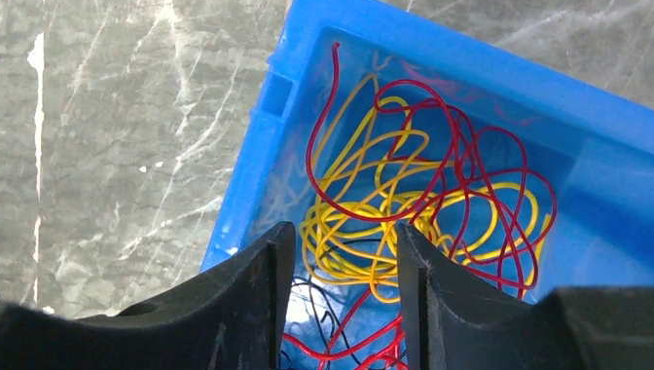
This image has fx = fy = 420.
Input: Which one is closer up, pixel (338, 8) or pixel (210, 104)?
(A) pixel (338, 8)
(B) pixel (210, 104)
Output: (A) pixel (338, 8)
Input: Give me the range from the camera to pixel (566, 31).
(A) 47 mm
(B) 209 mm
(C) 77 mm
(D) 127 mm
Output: (B) 209 mm
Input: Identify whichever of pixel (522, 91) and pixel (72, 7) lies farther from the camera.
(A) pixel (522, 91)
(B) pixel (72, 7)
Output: (B) pixel (72, 7)
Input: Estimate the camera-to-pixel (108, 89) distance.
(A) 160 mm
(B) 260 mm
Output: (B) 260 mm
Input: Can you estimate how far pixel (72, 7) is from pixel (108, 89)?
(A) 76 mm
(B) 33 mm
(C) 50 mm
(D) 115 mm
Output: (C) 50 mm
